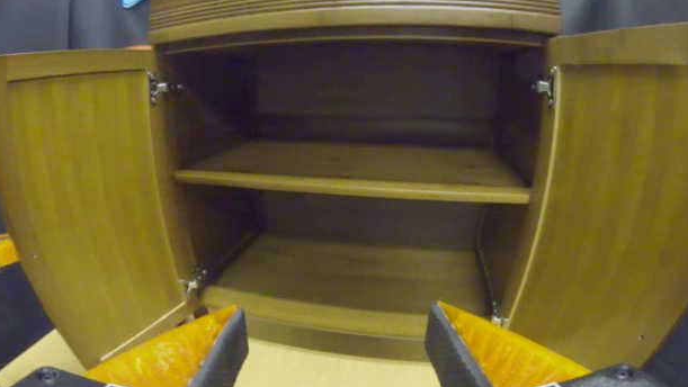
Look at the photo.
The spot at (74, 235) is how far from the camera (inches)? around 14.2 in
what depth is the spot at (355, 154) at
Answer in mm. around 655 mm
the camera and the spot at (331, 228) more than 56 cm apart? yep
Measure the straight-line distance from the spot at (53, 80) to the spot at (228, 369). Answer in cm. around 40.5 cm
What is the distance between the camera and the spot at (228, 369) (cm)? around 11.4 cm
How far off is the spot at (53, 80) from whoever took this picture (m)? around 0.293 m
